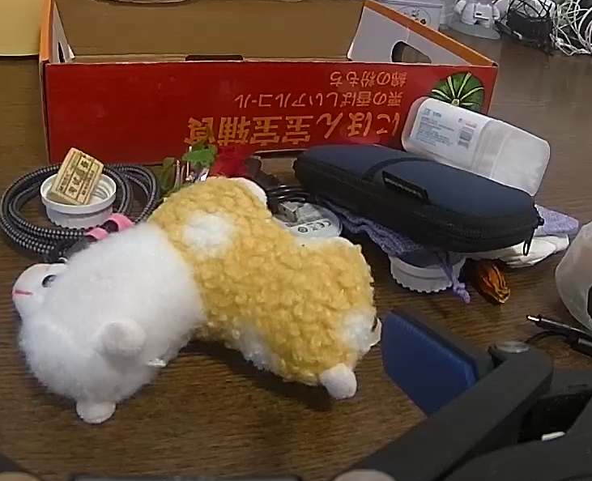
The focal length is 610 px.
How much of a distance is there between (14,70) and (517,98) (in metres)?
0.52

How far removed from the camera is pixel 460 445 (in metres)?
0.07

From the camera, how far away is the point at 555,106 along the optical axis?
62.1cm

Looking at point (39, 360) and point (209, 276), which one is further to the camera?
point (209, 276)

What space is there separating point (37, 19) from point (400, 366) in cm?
52.7

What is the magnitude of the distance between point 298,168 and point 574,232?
178 mm

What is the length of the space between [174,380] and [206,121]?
18.9 centimetres

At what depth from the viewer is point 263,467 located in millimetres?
206

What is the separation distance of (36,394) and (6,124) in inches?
10.61

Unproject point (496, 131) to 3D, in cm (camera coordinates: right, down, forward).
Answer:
(12.8, -6.4, 36.2)

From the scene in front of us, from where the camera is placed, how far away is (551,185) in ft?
1.45

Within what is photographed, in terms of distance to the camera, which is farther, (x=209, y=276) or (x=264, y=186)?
(x=264, y=186)

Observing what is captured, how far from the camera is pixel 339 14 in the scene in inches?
23.62

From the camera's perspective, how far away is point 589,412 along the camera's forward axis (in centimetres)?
8.0

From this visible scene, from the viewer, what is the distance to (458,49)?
1.552 ft

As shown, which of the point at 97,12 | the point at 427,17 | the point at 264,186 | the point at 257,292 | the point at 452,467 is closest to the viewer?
the point at 452,467

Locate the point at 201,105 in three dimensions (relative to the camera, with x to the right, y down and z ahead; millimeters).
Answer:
(-58, -83, 362)

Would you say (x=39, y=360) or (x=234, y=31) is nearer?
(x=39, y=360)

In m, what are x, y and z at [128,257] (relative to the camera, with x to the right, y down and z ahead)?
(-0.061, 0.007, 0.215)

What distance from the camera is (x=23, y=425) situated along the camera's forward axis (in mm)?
200

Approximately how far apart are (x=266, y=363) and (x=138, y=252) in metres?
0.06

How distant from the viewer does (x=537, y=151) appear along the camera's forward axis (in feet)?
1.25

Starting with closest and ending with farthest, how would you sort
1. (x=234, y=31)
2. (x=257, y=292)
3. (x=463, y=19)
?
(x=257, y=292), (x=234, y=31), (x=463, y=19)
